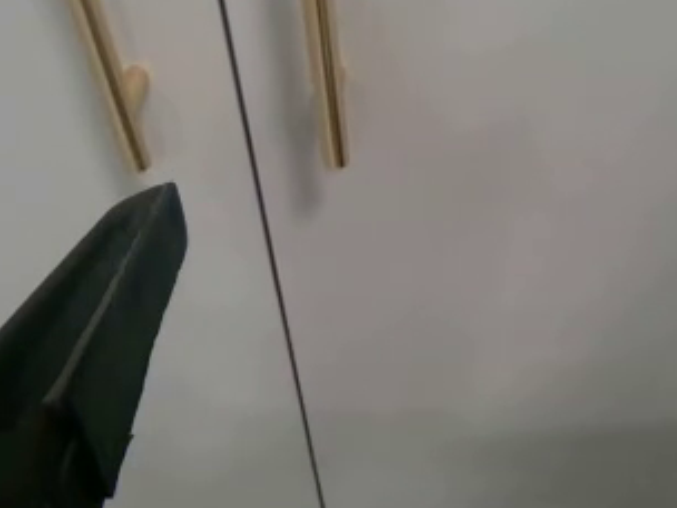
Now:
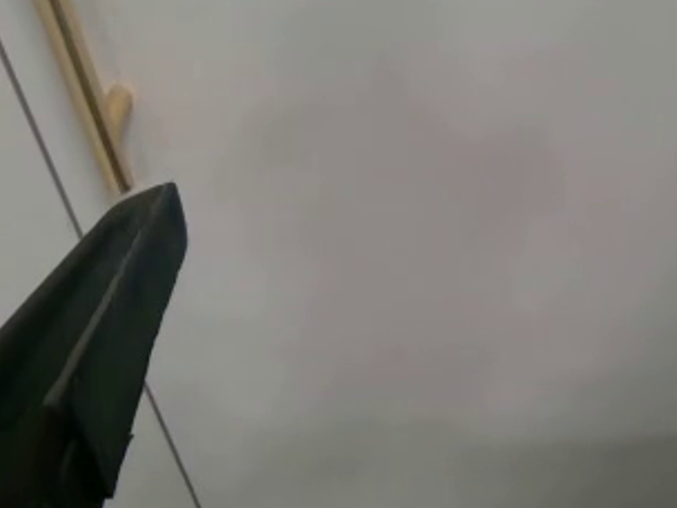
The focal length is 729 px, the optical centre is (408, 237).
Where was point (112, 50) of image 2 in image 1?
[335, 26]
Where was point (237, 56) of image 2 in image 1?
[453, 35]
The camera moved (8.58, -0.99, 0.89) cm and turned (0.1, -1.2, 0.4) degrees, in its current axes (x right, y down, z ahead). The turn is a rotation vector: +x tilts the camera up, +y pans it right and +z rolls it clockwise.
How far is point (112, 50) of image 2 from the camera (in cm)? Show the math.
Same point in image 1: (335, 26)
Lens distortion: small
Corrected for the turn = (335, 26) rotated by (-0.1, 1.2, -0.4) degrees = (349, 28)
Shift in x = 349 - 112 = 237 px
Pixels from centre = 349 - 408 = -59 px
Depth = (focal length · move right - pixels from centre · move ahead) / shift = (729 · 8.58 - (-59) · 0.89) / 237 = (6254.82 - (-52.51)) / 237 = 6307.33 / 237 = 26.6 cm
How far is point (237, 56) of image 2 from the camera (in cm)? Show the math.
Same point in image 1: (453, 35)
Lens distortion: small
Corrected for the turn = (453, 35) rotated by (-0.1, 1.2, -0.4) degrees = (467, 36)
Shift in x = 467 - 237 = 230 px
Pixels from centre = 467 - 408 = 59 px
Depth = (focal length · move right - pixels from centre · move ahead) / shift = (729 · 8.58 - 59 · 0.89) / 230 = (6254.82 - 52.51) / 230 = 6202.31 / 230 = 27.0 cm
